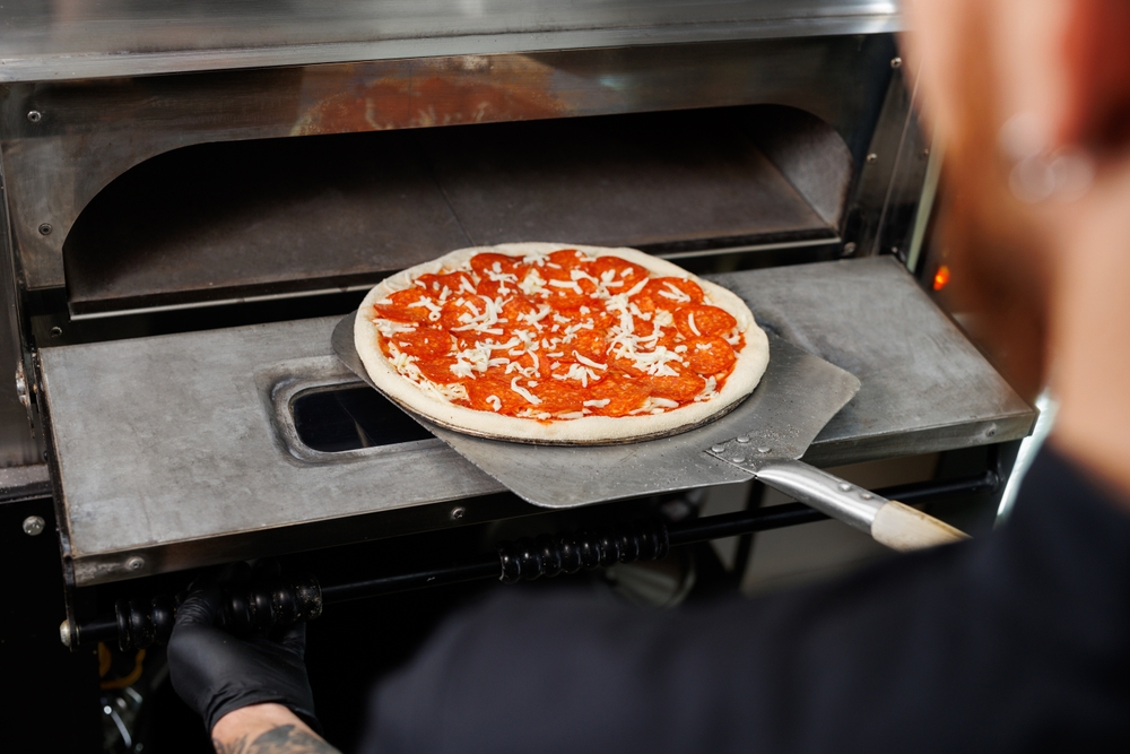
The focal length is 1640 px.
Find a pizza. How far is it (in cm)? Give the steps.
Position in the image: (561, 345)
Opposite edges: (354, 335), (767, 355)
Span in the image = √((767 − 354)² + (355 − 335)²) = 413 px
Physical span ≈ 33.3 cm
Depth = focal length × physical span ÷ span in the image = 1640 × 33.3 ÷ 413 = 132.2 cm
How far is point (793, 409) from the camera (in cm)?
124.4
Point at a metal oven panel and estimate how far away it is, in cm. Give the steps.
Position in the image: (244, 475)
Opposite edges: (61, 468), (983, 360)
Span in the image = √((983 − 61)² + (468 − 360)²) = 928 px
Physical span ≈ 69.5 cm
Depth = focal length × physical span ÷ span in the image = 1640 × 69.5 ÷ 928 = 122.8 cm
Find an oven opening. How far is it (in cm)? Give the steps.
Position in the image: (452, 201)
Opposite edges: (68, 241), (853, 167)
Span in the image = √((853 − 68)² + (241 − 167)²) = 788 px
Physical span ≈ 72.2 cm
Depth = focal length × physical span ÷ span in the image = 1640 × 72.2 ÷ 788 = 150.3 cm
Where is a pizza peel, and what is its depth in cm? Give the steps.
Position in the image: (698, 452)
Opposite edges: (337, 353), (961, 534)
Span in the image = √((961 − 337)² + (534 − 353)²) = 650 px
Physical span ≈ 47.1 cm
Depth = focal length × physical span ÷ span in the image = 1640 × 47.1 ÷ 650 = 118.8 cm
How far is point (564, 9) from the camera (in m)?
1.299
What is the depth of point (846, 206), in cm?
149.8
